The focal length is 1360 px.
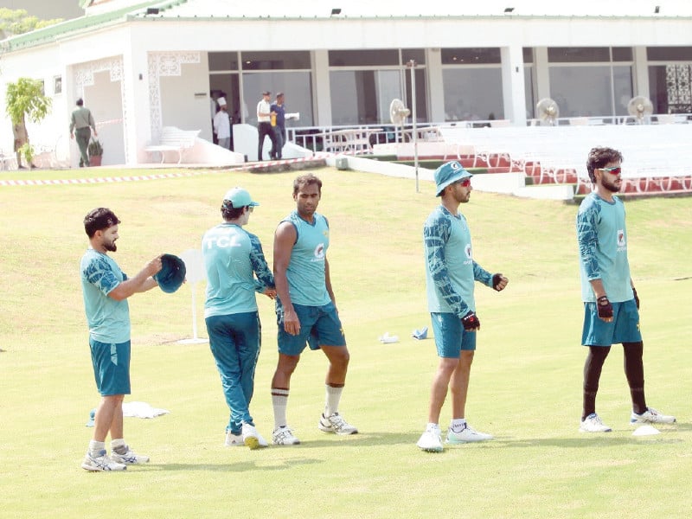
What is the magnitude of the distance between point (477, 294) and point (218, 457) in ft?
46.1

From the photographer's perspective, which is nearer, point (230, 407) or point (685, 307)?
point (230, 407)

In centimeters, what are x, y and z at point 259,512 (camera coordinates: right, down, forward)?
(-45, 132, 706)

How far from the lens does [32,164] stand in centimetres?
4003

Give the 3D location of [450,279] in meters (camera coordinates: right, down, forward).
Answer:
(0.66, 0.13, 8.61)

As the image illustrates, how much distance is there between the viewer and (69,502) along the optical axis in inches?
299

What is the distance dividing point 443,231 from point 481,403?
7.80 ft

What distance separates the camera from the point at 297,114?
38125 mm

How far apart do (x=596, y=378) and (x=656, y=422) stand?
1.61 feet

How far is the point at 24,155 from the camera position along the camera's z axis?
127 ft

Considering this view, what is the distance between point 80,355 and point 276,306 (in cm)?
833

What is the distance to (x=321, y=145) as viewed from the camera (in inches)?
1597

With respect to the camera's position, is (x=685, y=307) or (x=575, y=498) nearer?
(x=575, y=498)

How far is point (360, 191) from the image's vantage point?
3173 centimetres

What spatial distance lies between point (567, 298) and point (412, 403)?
378 inches

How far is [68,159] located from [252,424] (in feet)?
105

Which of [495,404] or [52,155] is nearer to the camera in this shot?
[495,404]

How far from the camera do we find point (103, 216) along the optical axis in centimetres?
855

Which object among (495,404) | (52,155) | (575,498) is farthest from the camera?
(52,155)

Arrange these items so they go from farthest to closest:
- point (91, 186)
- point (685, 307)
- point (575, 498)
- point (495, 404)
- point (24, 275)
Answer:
point (91, 186)
point (24, 275)
point (685, 307)
point (495, 404)
point (575, 498)

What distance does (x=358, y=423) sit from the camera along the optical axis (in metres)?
9.98

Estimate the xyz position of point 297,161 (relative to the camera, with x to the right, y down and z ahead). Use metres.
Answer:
(-1.24, -2.48, 34.28)

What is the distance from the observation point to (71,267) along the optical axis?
2306 cm
